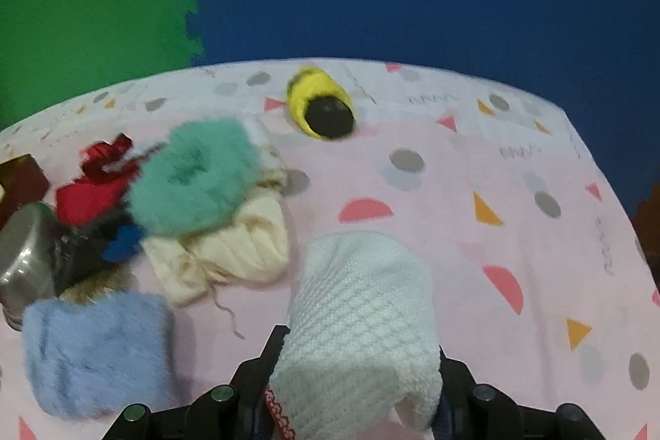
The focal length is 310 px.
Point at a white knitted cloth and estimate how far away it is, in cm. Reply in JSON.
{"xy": [360, 305], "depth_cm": 9.6}
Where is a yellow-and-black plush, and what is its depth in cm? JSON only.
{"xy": [319, 104], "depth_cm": 25.7}
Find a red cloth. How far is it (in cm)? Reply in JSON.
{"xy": [88, 195], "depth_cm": 17.0}
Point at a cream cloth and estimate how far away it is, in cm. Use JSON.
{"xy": [239, 250], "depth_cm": 17.1}
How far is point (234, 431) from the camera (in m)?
0.07
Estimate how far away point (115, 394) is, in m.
0.12
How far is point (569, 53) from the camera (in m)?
0.30
